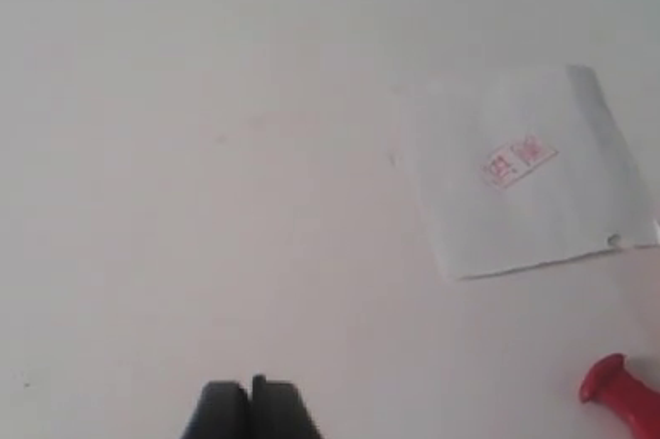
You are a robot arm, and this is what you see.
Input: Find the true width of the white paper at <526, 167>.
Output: 11.1 cm
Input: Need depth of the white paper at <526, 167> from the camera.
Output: 42.7 cm
